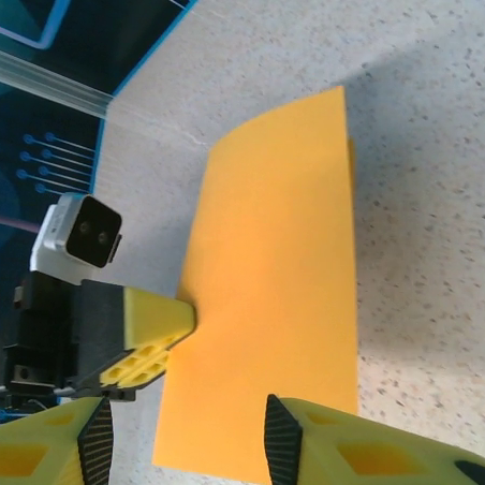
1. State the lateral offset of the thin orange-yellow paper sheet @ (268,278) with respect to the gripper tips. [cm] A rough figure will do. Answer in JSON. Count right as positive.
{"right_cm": 4}
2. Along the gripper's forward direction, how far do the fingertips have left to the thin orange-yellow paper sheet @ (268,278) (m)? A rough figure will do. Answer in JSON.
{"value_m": 0.12}
